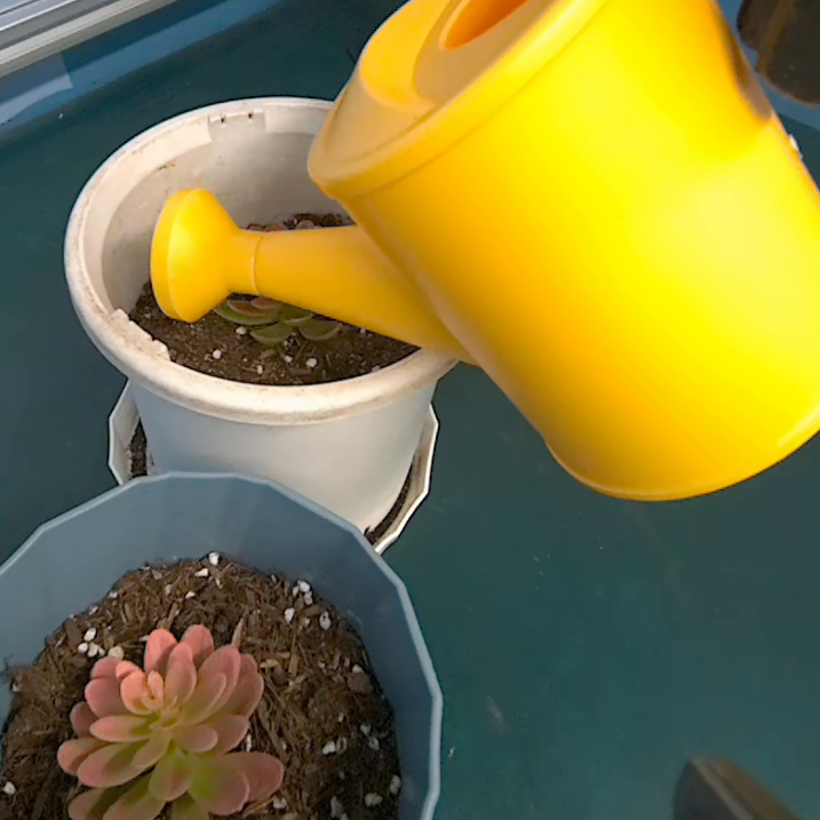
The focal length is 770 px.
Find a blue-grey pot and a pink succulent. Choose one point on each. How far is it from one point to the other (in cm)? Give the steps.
Blue-grey pot: pixel (177, 514), depth ≈ 25.6 cm
Pink succulent: pixel (162, 714), depth ≈ 22.2 cm
Gap in the image plane ≈ 4.6 cm
Depth gap = 25.6 − 22.2 = 3.4 cm
Straight-line distance = √(gap in the image plane² + depth gap²) = √(4.6² + 3.4²) = 5.7 cm
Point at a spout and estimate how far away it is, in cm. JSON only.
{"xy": [323, 270], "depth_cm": 23.3}
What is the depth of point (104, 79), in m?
0.60
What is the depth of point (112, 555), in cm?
25.4
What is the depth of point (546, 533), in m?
0.37
